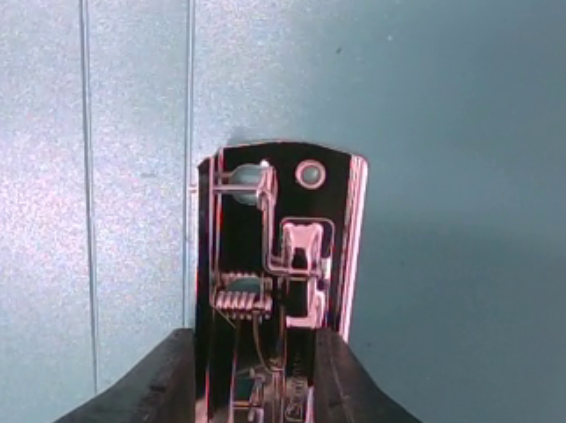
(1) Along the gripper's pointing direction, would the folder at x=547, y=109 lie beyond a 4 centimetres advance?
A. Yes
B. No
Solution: B. No
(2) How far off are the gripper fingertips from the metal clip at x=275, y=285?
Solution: 1.9 centimetres
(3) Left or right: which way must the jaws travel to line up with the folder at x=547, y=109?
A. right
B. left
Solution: A. right
